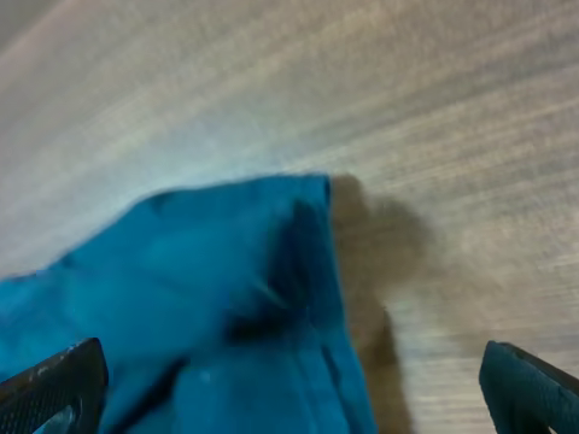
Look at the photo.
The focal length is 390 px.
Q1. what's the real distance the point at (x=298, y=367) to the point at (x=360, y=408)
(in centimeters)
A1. about 3.2cm

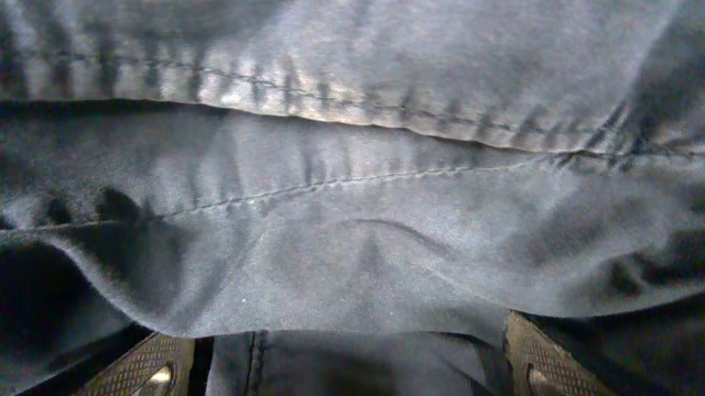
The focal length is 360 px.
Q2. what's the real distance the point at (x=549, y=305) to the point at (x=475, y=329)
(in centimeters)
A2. about 2.0cm

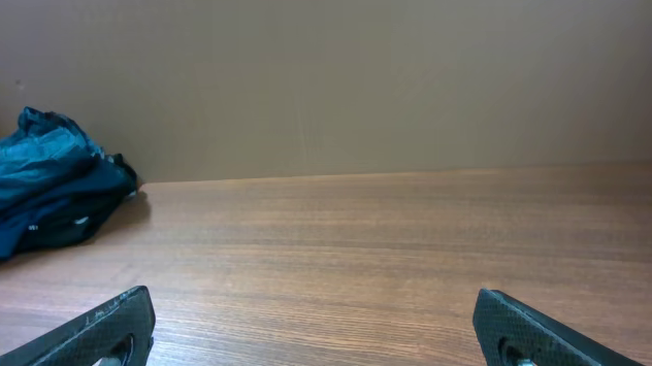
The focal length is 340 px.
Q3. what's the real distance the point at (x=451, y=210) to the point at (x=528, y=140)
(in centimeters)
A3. about 19.8cm

